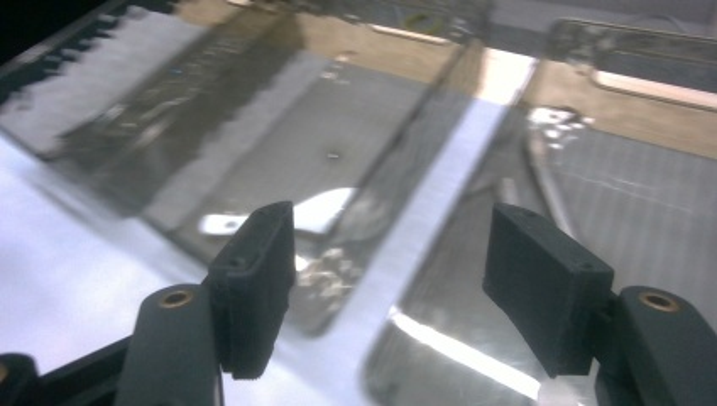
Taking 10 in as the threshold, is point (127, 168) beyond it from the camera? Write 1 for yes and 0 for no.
1
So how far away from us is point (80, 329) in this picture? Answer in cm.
25 cm
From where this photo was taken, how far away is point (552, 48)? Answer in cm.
26 cm
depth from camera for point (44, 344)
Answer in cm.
25 cm
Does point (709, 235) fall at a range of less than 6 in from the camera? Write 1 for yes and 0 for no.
0
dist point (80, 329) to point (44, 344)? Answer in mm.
24 mm
